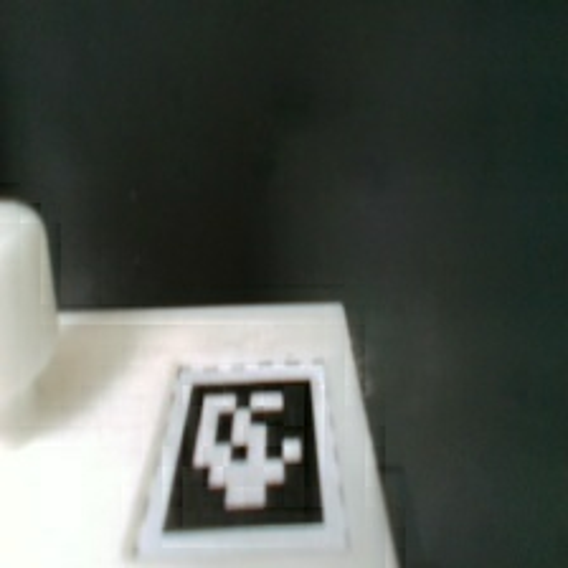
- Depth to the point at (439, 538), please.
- 15.9 cm
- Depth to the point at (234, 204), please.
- 12.5 cm
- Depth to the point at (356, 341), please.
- 13.8 cm
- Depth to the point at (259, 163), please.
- 12.2 cm
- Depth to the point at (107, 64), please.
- 11.5 cm
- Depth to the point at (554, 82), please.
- 11.9 cm
